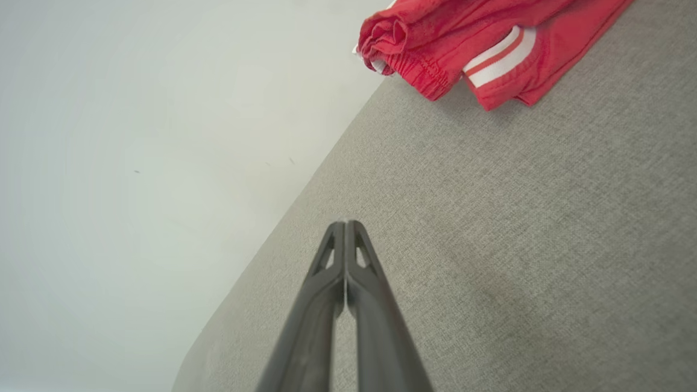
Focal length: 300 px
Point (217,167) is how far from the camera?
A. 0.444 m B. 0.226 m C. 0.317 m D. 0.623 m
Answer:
D
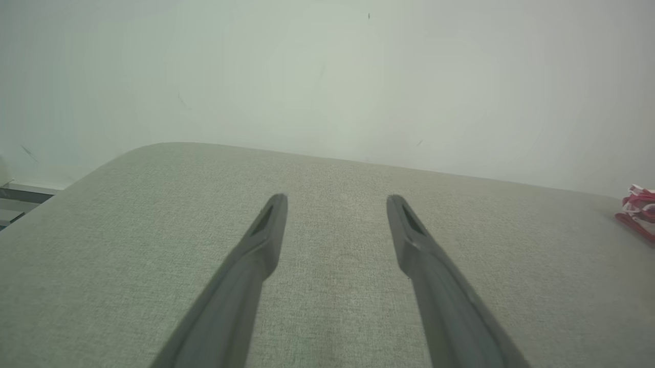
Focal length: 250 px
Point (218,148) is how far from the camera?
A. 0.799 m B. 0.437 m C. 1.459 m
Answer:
B
